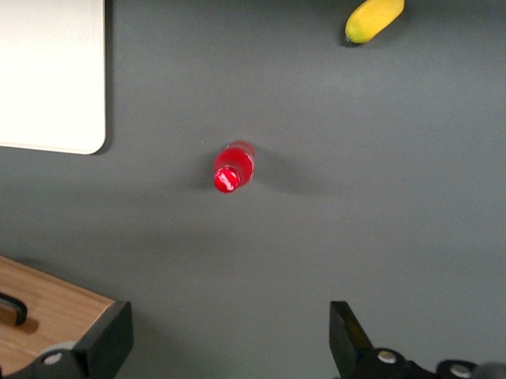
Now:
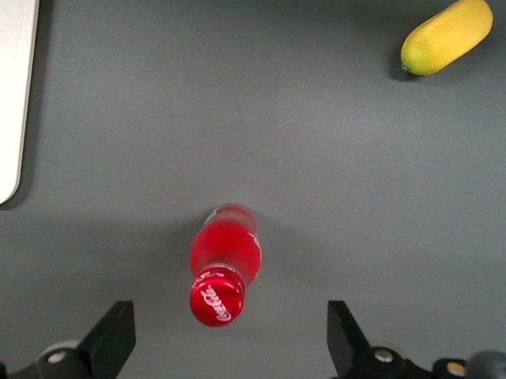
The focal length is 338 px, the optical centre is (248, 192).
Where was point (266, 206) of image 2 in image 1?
[261, 141]
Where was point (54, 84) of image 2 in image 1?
[119, 71]
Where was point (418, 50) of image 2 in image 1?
[353, 28]
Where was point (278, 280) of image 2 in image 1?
[273, 188]
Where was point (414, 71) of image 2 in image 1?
[354, 41]
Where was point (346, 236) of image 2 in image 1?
[316, 157]
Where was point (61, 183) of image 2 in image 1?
[130, 135]
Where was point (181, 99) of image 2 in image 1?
[201, 74]
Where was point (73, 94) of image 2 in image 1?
[131, 76]
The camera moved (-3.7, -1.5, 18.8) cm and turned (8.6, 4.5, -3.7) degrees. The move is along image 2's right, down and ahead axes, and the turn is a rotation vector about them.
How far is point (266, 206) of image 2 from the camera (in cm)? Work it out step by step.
Match in image 1: (261, 141)
Lens distortion: small
With the camera's turn undone = (261, 141) rotated by (-8.6, -4.5, 3.7) degrees = (236, 192)
Shift in x = 236 - 266 = -30 px
Pixels from centre = 236 - 248 = -12 px
Depth = (focal length × move right - pixels from centre × move ahead) / shift = (338 × (-3.7) - (-12) × 18.8) / (-30) = (-1250.6 - (-225.6)) / (-30) = -1025 / (-30) = 34.2 cm
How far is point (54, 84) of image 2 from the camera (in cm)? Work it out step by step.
Match in image 1: (119, 71)
Lens distortion: small
With the camera's turn undone = (119, 71) rotated by (-8.6, -4.5, 3.7) degrees = (100, 114)
Shift in x = 100 - 54 = 46 px
Pixels from centre = 100 - 248 = -148 px
Depth = (focal length × move right - pixels from centre × move ahead) / shift = (338 × (-3.7) - (-148) × 18.8) / 46 = (-1250.6 - (-2782.4)) / 46 = 1531.8 / 46 = 33.3 cm
